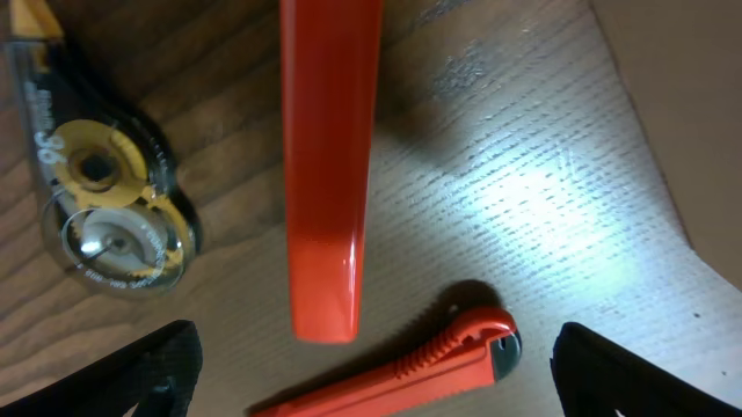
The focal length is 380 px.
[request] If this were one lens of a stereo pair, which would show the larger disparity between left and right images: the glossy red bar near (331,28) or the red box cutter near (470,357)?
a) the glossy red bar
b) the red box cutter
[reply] a) the glossy red bar
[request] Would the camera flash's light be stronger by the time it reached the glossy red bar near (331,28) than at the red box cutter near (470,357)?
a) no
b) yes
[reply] b) yes
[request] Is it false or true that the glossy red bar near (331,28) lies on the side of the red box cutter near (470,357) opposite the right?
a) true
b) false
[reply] a) true
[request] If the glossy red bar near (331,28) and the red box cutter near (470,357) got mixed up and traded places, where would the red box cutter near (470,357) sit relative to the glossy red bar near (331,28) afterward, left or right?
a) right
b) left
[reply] b) left
